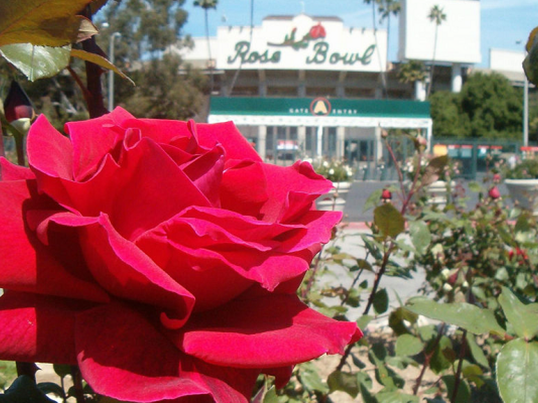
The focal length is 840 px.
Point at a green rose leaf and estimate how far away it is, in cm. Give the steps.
Pixel: (458, 315)
Endpoints: (407, 306), (503, 329)
Size in the image = √((503 − 407)² + (329 − 306)²) = 99 px
Real size ≈ 6.0 cm
Distance = focal length × real size / size in the image = 840 × 6.0 / 99 = 50.9 cm
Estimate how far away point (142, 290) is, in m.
0.414
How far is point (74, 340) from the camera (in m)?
0.409
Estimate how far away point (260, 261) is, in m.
0.417
